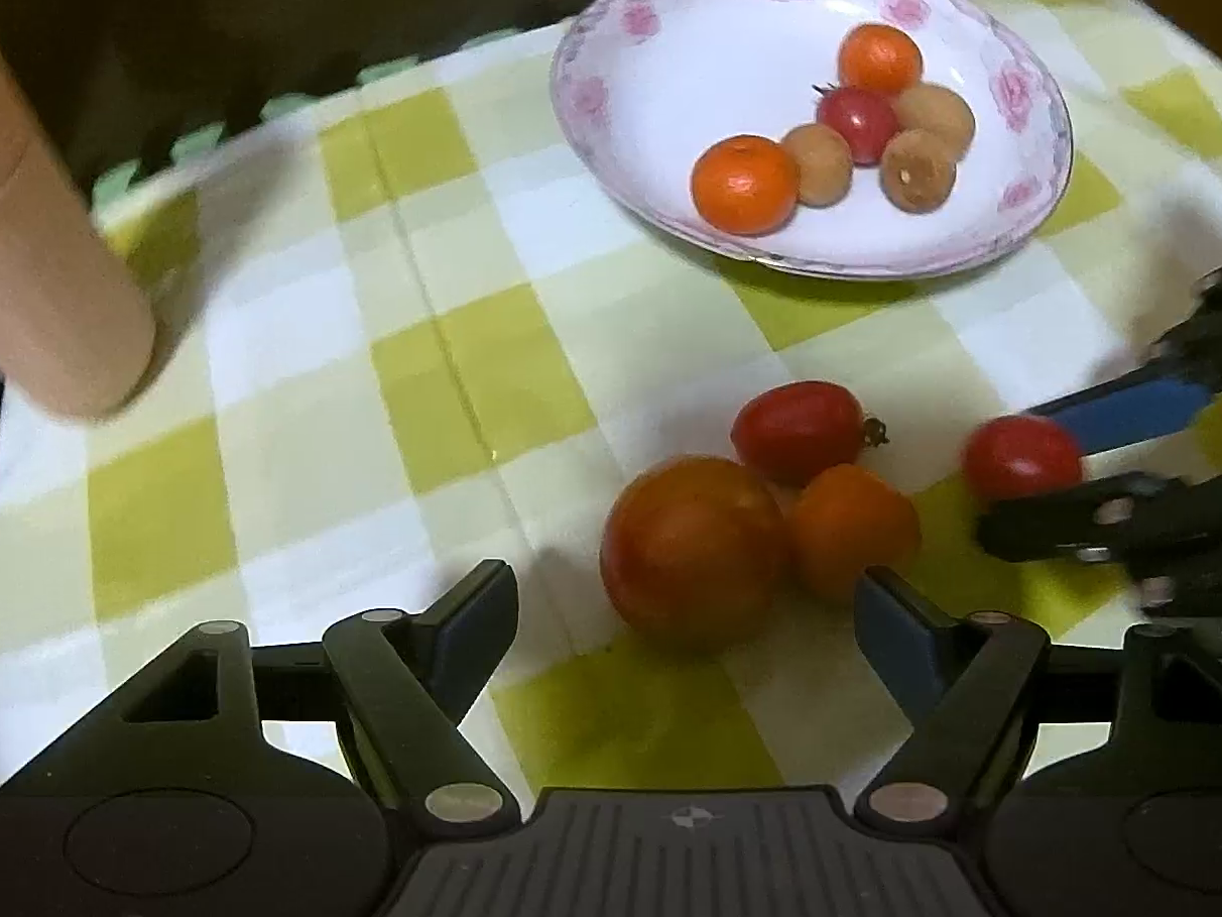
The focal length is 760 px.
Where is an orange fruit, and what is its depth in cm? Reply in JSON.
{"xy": [745, 181], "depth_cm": 21.5}
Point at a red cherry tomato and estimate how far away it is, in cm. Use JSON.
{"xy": [1014, 454], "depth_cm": 17.8}
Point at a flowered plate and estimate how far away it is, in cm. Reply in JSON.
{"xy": [701, 48], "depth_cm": 27.6}
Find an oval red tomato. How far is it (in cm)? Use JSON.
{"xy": [807, 427], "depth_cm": 18.7}
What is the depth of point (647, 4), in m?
0.27
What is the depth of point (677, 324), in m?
0.23
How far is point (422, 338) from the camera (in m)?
0.22
